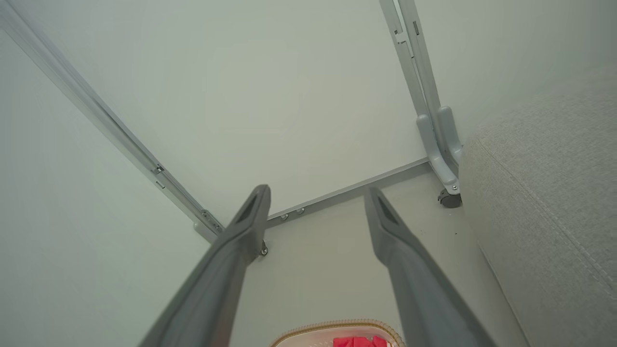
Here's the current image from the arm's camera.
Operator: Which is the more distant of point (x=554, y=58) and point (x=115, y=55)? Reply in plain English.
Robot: Between point (x=554, y=58) and point (x=115, y=55), the greater distance from the camera belongs to point (x=115, y=55).
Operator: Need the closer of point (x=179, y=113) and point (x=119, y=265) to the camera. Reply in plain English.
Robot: In the depth comparison of point (x=179, y=113) and point (x=119, y=265), the closer one is point (x=119, y=265).
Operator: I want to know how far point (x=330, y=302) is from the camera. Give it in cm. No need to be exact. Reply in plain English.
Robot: Along the camera's viewing axis, point (x=330, y=302) is 67 centimeters out.
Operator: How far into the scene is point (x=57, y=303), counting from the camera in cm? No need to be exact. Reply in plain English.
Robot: Point (x=57, y=303) lies at roughly 52 centimeters from the camera.
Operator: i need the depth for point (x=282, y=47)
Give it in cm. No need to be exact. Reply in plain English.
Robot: In camera coordinates, point (x=282, y=47) has a depth of 69 centimeters.
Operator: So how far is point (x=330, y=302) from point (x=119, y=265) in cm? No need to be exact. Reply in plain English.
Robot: As the crow flies, point (x=330, y=302) to point (x=119, y=265) is 62 centimeters.
